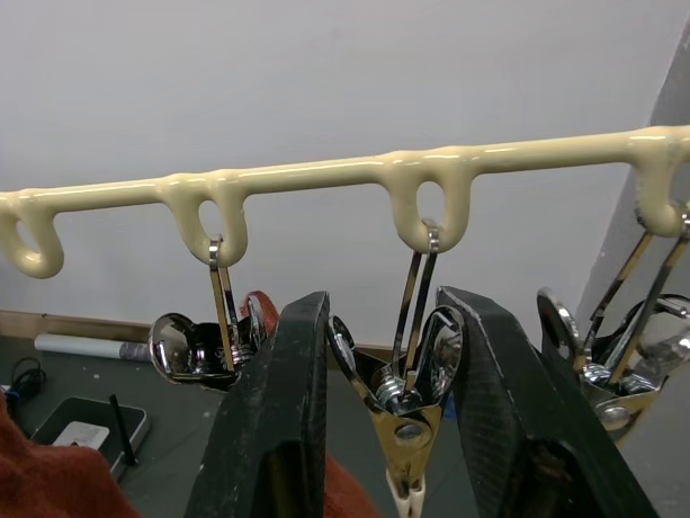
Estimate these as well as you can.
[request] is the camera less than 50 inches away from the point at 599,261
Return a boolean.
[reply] true
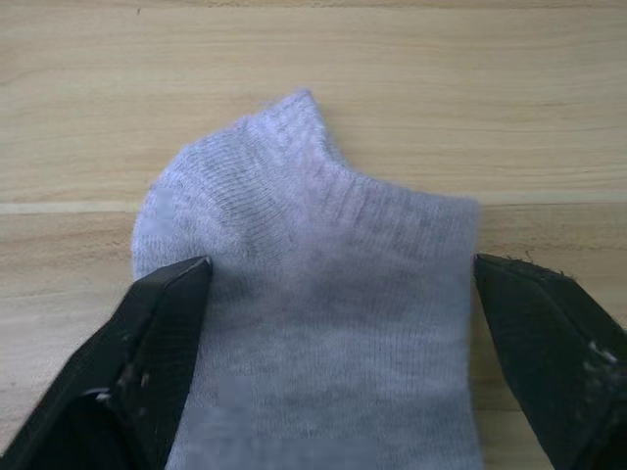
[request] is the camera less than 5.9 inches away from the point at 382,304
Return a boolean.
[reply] true
